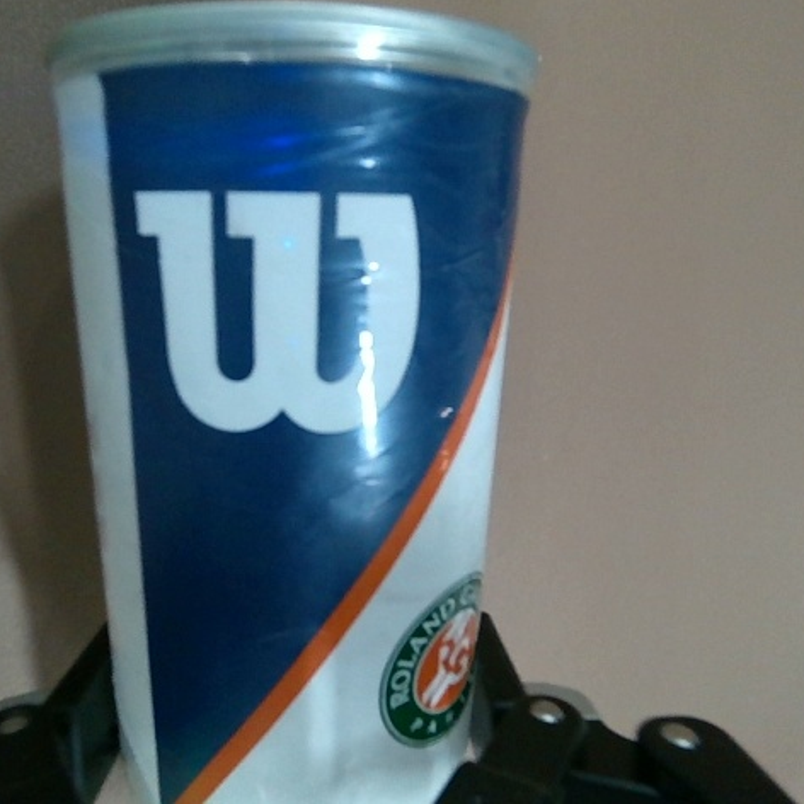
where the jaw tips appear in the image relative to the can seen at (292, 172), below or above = below
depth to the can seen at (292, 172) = 0.079 meters
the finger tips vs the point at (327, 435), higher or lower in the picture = lower
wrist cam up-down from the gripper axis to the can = 0.096 meters up
